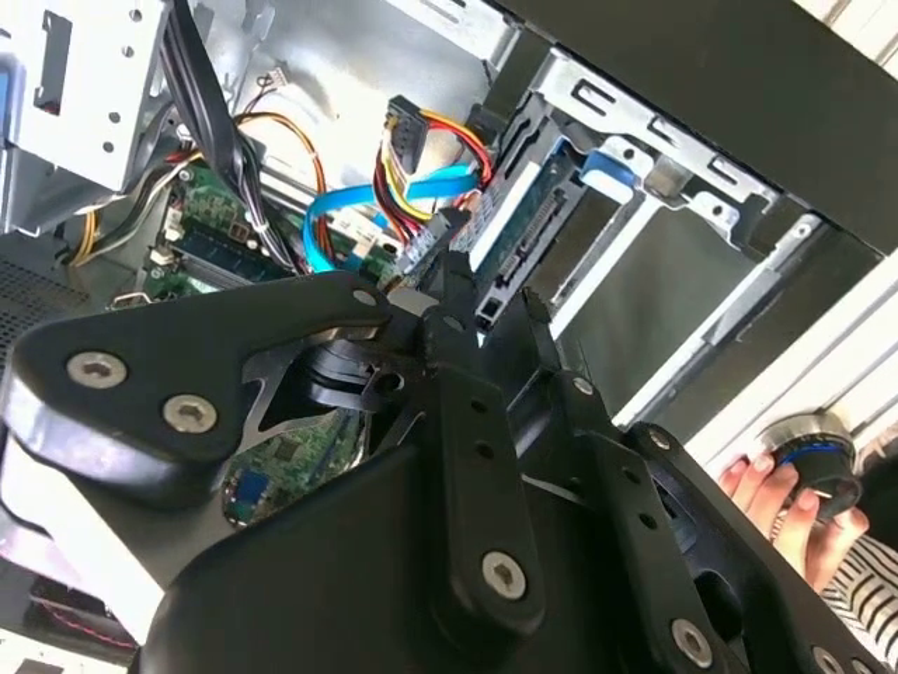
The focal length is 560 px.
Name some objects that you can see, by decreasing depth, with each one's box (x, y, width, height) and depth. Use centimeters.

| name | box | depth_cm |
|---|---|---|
| green circuit board | [223, 410, 139, 115] | 44.5 |
| green circuit board | [143, 265, 72, 37] | 36.0 |
| green circuit board | [180, 166, 71, 77] | 33.1 |
| multicolored wire bundle | [69, 211, 29, 56] | 31.9 |
| blue flat cable | [302, 164, 178, 108] | 23.7 |
| black power connector | [387, 95, 42, 79] | 19.4 |

